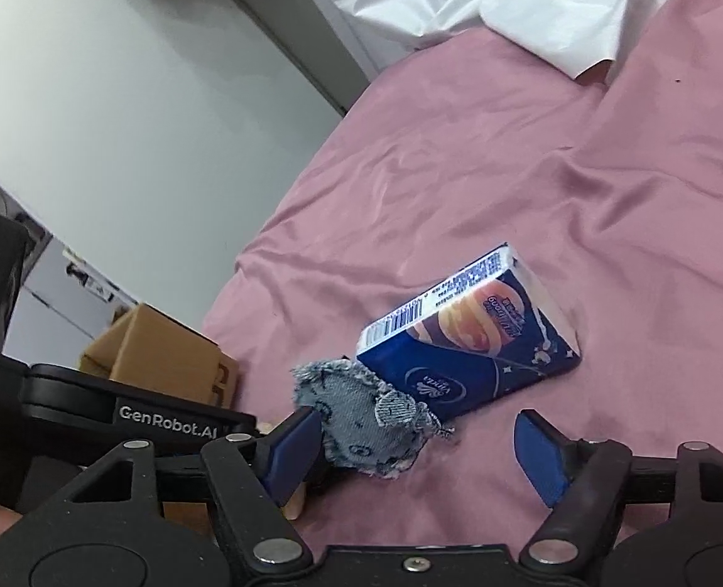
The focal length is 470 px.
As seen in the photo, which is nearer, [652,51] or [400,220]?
[652,51]

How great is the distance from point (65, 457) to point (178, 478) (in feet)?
0.326

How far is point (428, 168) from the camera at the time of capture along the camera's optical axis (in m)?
0.344

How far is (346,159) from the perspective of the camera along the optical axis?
18.08 inches

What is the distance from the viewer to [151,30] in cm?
119.9

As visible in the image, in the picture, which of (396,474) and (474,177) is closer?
(396,474)

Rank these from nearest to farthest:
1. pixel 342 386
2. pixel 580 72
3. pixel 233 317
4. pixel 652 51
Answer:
pixel 342 386 < pixel 652 51 < pixel 580 72 < pixel 233 317

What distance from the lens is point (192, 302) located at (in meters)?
1.413

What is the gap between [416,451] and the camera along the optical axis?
197mm

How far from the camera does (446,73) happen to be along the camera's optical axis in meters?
0.430

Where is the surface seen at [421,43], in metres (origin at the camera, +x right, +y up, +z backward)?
(0.067, 0.311, -0.519)

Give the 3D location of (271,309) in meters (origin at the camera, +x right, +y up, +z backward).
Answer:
(-0.074, -0.013, -0.380)

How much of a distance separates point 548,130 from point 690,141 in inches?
4.01

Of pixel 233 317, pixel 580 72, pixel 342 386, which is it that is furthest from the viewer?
pixel 233 317

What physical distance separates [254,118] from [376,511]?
148.0 centimetres

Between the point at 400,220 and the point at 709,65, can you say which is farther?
the point at 400,220

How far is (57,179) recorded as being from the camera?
1131 mm

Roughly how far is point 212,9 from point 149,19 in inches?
8.78

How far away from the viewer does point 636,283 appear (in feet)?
0.540

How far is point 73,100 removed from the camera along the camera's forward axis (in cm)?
111.1

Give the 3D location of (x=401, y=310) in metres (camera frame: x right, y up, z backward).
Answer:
(0.015, -0.007, -0.181)

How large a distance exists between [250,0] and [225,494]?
164.6 centimetres

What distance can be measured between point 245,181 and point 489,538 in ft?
4.800
